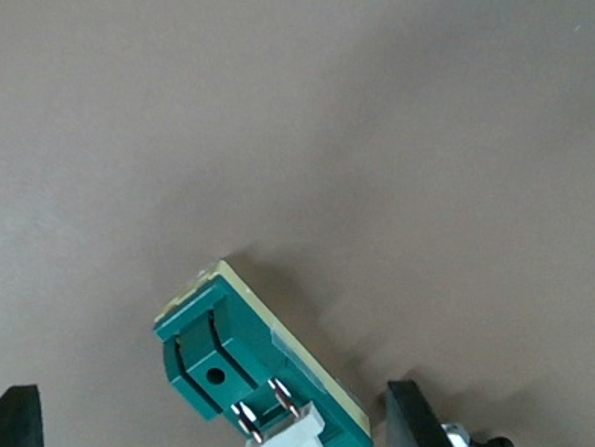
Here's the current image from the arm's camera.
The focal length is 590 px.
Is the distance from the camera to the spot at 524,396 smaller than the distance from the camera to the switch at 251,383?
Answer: no
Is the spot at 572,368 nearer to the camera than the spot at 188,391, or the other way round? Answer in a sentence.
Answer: The nearer one is the spot at 188,391.
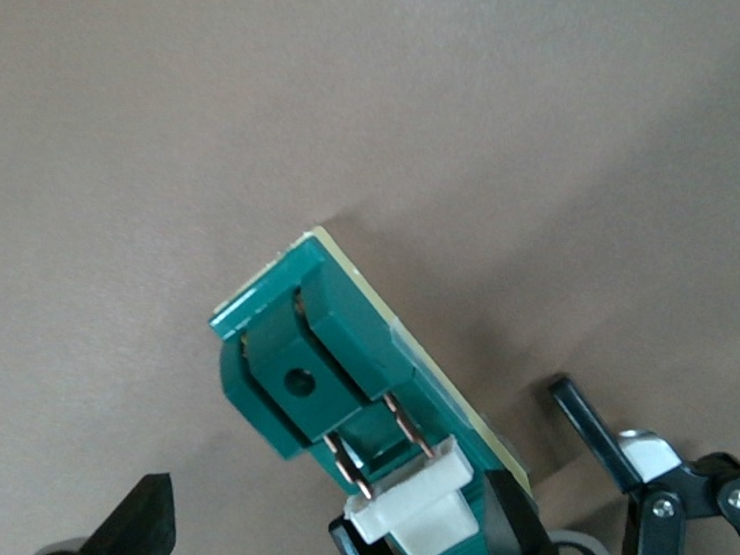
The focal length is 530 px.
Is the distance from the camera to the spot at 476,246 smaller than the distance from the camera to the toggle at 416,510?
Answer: no
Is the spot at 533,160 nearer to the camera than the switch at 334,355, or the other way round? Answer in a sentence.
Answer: The nearer one is the switch at 334,355.
